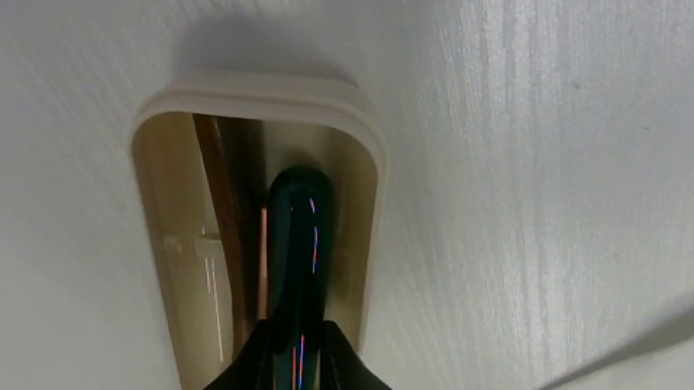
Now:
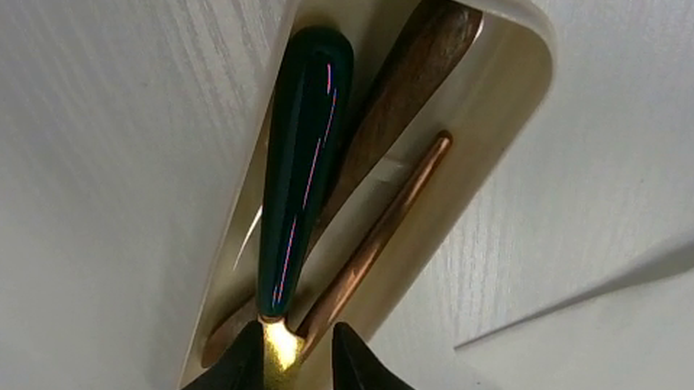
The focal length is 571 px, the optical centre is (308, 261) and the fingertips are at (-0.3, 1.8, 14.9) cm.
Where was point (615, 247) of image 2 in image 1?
[614, 317]
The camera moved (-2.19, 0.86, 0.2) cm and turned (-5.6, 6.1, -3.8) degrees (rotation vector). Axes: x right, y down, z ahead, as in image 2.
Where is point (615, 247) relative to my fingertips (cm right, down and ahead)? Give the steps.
In image 1: (614, 317)
Lens distortion: small
With the camera's turn undone = (614, 317) rotated by (5.6, -6.1, 3.8) degrees = (536, 277)
Shift in x = 536 - 615 = -79 px
Pixels from centre = 536 - 308 = 228 px
Depth = (focal length × move right - pixels from centre × move ahead) / shift = (571 × (-2.19) - 228 × 0.2) / (-79) = (-1250.49 - 45.6) / (-79) = -1296.09 / (-79) = 16.4 cm
Right of the camera = (x - centre x) × depth / focal length = (615 - 308) × 16.4 / 571 = 8.8 cm
Down from the camera = (y - centre y) × depth / focal length = (247 - 261) × 16.4 / 571 = -0.4 cm
From the fingertips = (right, down, depth) - fingertips = (8.8, -0.4, 16.4) - (-0.3, 1.8, 14.9) = (9.1, -2.2, 1.5) cm
Would closing now pinch that exact spot? no
